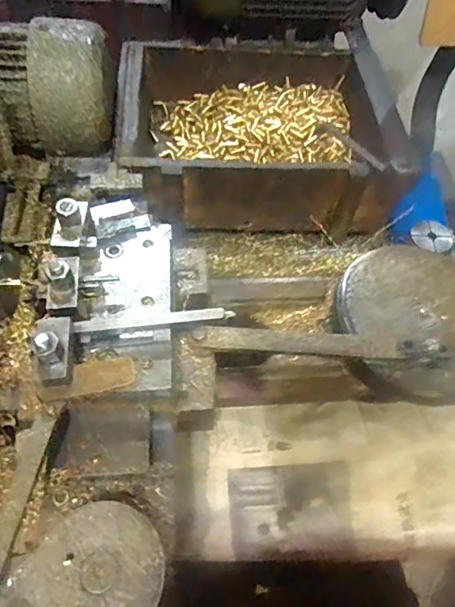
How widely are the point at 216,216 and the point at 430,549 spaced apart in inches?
19.97

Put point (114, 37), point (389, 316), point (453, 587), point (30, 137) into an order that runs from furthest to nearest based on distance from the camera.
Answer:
1. point (453, 587)
2. point (114, 37)
3. point (30, 137)
4. point (389, 316)

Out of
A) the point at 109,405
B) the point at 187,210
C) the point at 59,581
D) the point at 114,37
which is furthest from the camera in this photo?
the point at 114,37

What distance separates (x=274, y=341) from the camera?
49.1 centimetres

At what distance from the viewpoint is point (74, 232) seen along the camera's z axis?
0.45 m

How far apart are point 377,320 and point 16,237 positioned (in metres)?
0.48

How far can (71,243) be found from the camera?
443 mm

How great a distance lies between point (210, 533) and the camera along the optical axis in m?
0.52

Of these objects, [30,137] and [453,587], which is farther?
[453,587]

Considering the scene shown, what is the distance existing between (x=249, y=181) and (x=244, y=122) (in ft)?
0.54

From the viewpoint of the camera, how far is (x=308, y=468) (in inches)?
21.13

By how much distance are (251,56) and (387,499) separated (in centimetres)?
71.3

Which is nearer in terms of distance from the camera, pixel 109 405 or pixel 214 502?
pixel 109 405

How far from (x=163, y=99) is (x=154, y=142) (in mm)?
96

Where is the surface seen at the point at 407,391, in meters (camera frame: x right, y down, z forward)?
(0.182, 0.089, 0.490)

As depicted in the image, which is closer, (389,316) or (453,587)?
(389,316)

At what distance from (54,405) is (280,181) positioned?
432mm

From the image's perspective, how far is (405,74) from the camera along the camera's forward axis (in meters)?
0.85

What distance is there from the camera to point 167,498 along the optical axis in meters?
0.42

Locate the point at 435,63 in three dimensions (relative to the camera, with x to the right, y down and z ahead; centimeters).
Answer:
(34.6, -40.0, 80.8)

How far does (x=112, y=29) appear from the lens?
81.5cm

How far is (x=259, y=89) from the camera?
2.769 feet

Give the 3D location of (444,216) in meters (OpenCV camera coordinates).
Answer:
(0.349, -0.140, 0.782)
